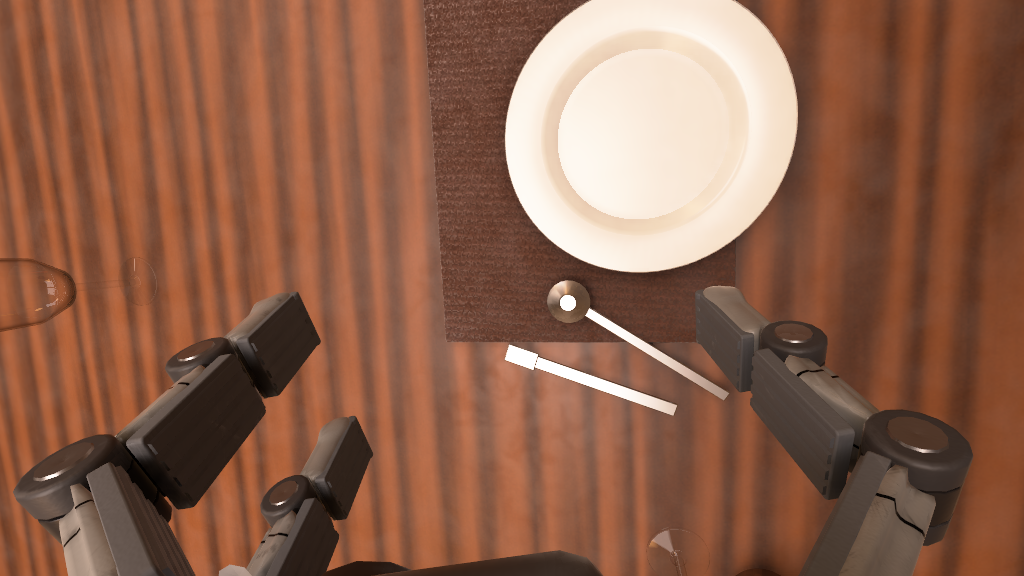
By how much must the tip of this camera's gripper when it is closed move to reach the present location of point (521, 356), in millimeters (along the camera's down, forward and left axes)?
(53, 311, -10)

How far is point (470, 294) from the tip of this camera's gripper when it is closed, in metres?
0.320

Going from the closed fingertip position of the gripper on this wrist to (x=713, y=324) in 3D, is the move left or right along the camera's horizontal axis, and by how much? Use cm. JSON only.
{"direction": "right", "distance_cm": 6.3}

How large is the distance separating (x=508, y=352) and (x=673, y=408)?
0.588 ft

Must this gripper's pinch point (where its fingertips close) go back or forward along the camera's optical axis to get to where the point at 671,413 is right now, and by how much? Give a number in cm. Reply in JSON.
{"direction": "forward", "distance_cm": 28.6}

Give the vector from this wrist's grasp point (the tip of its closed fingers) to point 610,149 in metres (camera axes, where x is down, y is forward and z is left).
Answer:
(-0.156, 0.264, -0.096)

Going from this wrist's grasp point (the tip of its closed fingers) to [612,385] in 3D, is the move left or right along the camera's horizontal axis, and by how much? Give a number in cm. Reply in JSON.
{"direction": "right", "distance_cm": 10.5}

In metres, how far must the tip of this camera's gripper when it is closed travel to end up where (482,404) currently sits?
0.351

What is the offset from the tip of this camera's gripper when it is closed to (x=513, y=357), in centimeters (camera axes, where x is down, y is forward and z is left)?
(5.4, 31.3, -0.2)

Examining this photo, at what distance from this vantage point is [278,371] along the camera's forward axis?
0.125 m

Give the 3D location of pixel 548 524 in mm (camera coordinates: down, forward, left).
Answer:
(268, 485, -41)

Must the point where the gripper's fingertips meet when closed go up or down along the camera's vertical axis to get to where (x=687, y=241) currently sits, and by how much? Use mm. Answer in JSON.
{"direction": "up", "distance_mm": 65}

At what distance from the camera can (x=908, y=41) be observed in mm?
365

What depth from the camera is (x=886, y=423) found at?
0.083 metres

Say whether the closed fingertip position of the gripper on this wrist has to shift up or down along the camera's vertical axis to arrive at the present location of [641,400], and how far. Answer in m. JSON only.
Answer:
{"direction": "down", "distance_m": 0.095}

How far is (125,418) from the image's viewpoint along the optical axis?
1.963ft

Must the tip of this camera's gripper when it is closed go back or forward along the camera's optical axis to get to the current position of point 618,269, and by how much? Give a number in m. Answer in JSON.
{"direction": "forward", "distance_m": 0.263}

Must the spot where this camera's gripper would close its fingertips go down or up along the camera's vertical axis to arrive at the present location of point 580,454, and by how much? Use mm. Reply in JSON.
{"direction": "down", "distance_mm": 160}
